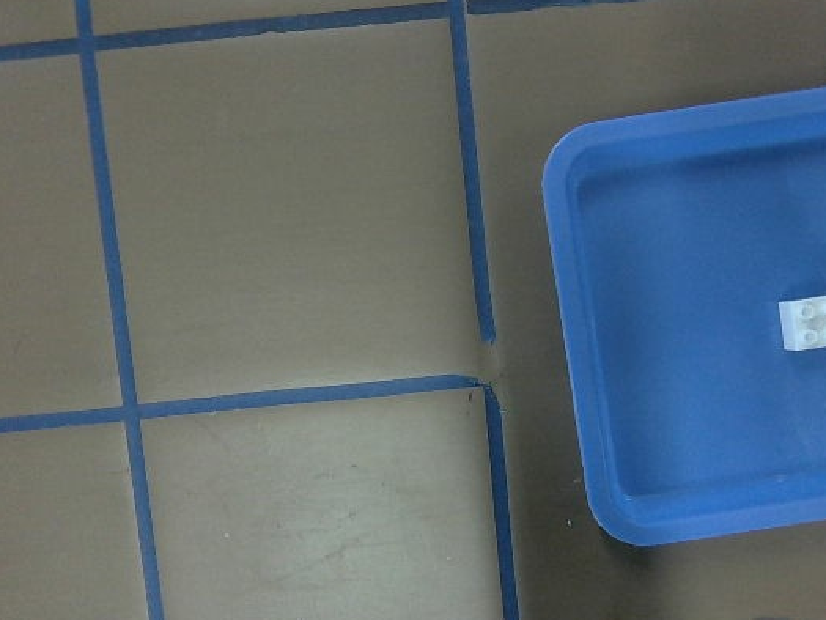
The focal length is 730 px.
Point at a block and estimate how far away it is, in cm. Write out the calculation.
Position in the image: (809, 320)
Endpoints: (809, 297), (816, 348)
Size in the image = sqrt((816 - 809)^2 + (348 - 297)^2) = 51 px
True size ≈ 3.3 cm
Distance = focal length * true size / size in the image = 730 * 3.3 / 51 = 47.2 cm
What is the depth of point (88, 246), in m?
0.479
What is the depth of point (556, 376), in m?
0.485
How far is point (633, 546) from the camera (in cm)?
49.3
